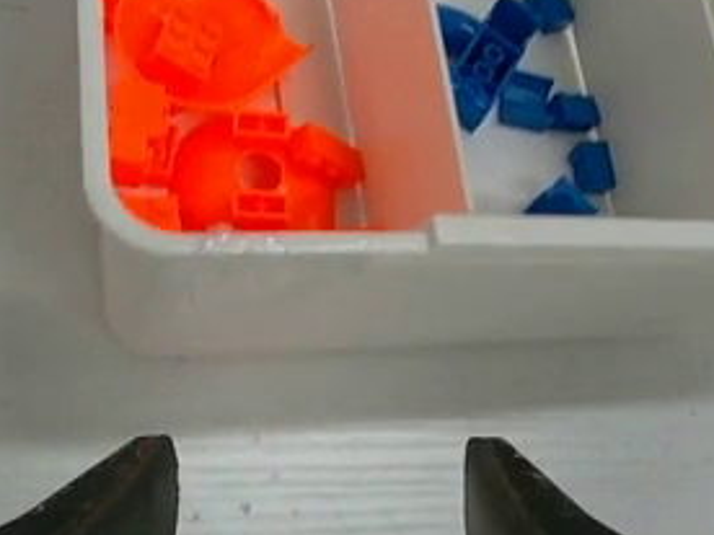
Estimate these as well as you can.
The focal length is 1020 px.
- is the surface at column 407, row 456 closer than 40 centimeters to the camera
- Yes.
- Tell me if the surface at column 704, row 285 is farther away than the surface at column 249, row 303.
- Yes.
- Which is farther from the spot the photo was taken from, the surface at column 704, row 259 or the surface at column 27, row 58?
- The surface at column 27, row 58.
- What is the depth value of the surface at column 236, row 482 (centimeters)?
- 26.5 centimeters.
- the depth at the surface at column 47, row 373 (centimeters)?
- 26.0 centimeters.
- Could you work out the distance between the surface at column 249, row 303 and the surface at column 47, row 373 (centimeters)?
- 6.9 centimeters.
